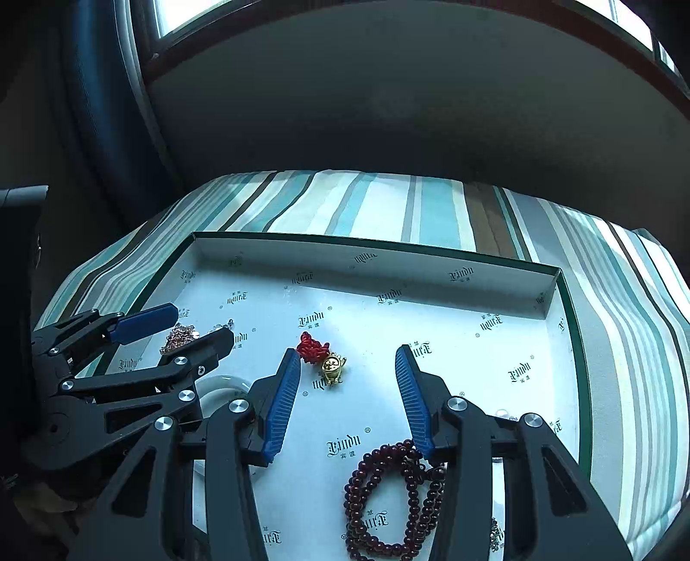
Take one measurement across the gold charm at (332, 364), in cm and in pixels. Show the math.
Actual size ≈ 2.0 cm
Edge pixels: (327, 384), (336, 354)
Size in the image = √((336 − 327)² + (384 − 354)²) = 31 px
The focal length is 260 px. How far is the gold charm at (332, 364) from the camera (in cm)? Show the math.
Distance = focal length × actual size ÷ size in the image = 260 × 2.0 ÷ 31 = 16.8 cm
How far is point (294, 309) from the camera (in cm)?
19.7
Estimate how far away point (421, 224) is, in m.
0.257
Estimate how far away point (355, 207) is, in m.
0.284
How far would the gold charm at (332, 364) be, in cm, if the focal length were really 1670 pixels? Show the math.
Distance = focal length × actual size ÷ size in the image = 1670 × 2.0 ÷ 31 = 107.7 cm
